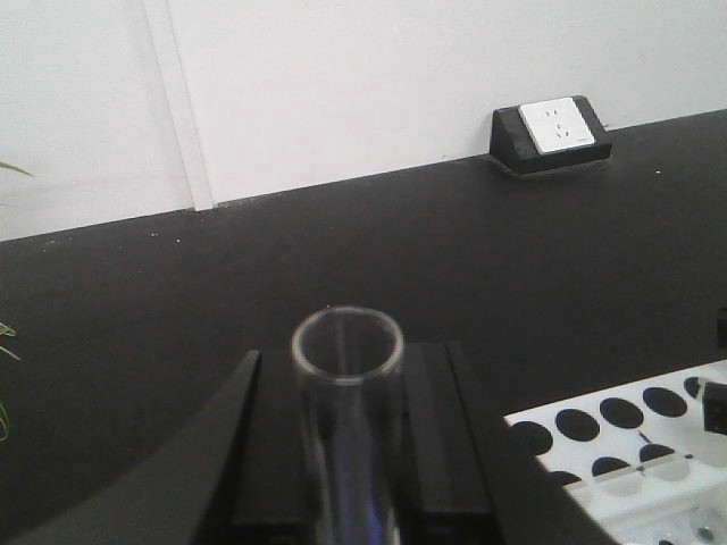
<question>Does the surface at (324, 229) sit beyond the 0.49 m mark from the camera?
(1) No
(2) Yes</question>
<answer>(2) Yes</answer>
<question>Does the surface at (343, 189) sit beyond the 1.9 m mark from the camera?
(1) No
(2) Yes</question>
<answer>(1) No</answer>
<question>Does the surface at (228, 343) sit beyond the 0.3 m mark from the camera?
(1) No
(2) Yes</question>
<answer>(2) Yes</answer>
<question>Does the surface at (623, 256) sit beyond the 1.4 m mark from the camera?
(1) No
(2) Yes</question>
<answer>(1) No</answer>
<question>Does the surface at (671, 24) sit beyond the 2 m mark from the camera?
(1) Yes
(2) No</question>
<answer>(2) No</answer>
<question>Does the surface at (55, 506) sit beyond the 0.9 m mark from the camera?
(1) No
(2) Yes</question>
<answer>(1) No</answer>
